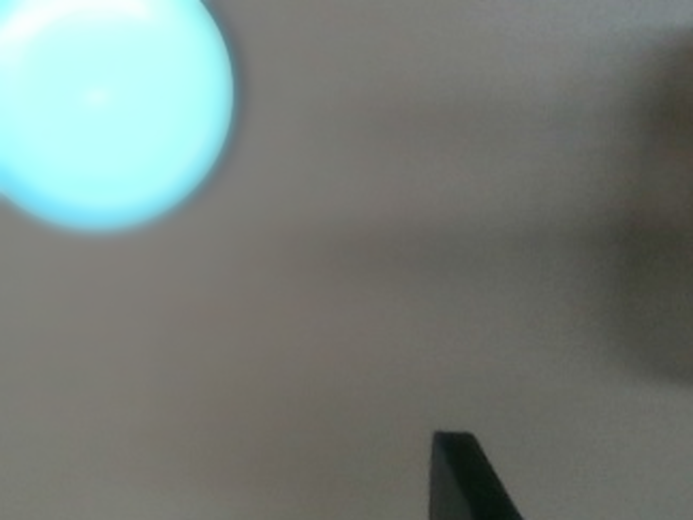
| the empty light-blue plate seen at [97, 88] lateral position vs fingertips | 8.6 cm left |
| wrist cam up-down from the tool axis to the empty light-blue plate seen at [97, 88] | 7.9 cm up |
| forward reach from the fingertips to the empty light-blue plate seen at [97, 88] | 41.0 cm |
